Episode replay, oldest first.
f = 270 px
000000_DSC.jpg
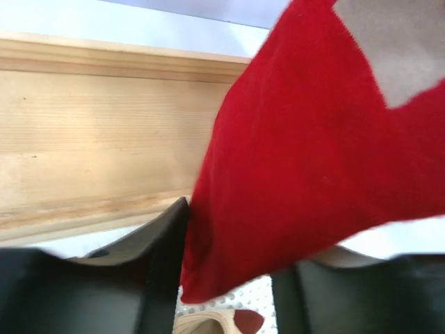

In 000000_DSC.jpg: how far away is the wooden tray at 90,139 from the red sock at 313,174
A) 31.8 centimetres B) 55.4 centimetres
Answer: A) 31.8 centimetres
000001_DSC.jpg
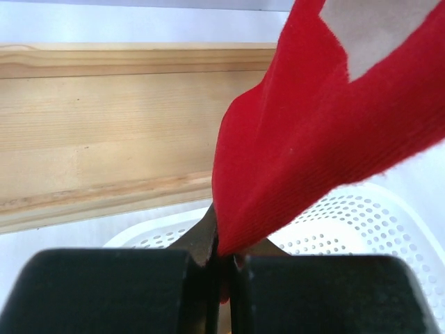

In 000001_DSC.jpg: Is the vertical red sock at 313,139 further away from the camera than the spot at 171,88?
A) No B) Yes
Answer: A) No
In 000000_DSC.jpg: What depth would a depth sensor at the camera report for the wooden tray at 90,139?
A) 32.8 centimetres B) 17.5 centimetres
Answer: A) 32.8 centimetres
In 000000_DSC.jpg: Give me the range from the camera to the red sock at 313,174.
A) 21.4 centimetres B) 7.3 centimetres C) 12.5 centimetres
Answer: B) 7.3 centimetres
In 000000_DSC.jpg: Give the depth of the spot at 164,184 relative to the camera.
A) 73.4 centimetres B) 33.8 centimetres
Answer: B) 33.8 centimetres
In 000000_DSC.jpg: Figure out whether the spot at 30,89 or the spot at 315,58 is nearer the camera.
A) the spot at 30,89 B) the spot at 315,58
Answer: B) the spot at 315,58
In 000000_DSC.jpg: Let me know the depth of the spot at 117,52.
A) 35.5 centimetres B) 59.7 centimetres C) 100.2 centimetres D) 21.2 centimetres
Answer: A) 35.5 centimetres
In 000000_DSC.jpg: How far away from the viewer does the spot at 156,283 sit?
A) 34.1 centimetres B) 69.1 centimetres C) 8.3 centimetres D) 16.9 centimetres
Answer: C) 8.3 centimetres
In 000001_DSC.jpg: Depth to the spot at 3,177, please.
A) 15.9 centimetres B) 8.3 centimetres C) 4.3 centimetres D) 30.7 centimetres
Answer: D) 30.7 centimetres
